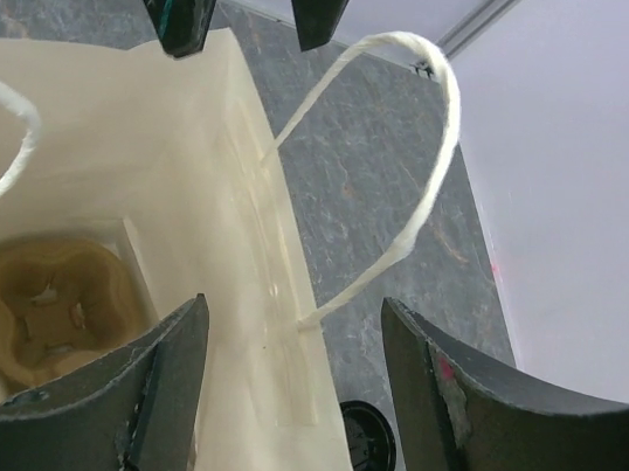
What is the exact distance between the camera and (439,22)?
0.80 metres

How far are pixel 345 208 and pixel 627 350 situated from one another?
38.6 cm

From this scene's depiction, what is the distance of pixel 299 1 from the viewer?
198 millimetres

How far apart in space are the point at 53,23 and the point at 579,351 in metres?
0.74

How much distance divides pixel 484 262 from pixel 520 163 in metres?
0.16

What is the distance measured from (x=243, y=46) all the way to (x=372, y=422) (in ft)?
1.60

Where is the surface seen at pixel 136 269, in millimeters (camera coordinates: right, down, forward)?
(-149, 28, 377)

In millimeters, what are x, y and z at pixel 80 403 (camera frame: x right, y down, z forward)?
(-36, 26, 67)

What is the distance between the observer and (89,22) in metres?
0.49

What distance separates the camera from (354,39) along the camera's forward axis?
30.25 inches

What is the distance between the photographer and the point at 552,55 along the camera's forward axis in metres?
0.69

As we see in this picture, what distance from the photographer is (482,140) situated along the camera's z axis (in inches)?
30.44

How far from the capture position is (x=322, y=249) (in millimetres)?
547

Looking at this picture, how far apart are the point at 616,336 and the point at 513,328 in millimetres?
136

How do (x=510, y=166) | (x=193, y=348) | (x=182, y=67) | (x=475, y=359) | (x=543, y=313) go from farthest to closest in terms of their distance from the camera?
(x=510, y=166) → (x=543, y=313) → (x=182, y=67) → (x=193, y=348) → (x=475, y=359)

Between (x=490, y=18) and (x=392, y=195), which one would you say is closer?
(x=392, y=195)

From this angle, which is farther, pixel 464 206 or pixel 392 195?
pixel 464 206

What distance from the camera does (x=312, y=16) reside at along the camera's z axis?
0.20 m

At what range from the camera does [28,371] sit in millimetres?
310

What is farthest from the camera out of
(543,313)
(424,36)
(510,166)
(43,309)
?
(424,36)

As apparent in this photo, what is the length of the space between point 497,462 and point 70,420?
0.195 feet

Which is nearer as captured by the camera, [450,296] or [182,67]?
[182,67]

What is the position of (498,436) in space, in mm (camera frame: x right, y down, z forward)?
(26, 28, 64)
